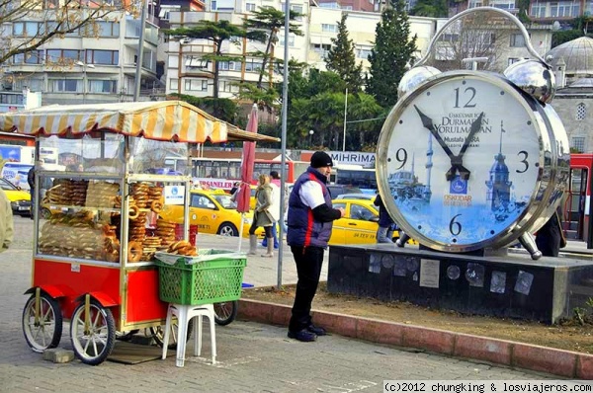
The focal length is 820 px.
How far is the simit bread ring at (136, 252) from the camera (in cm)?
771.1
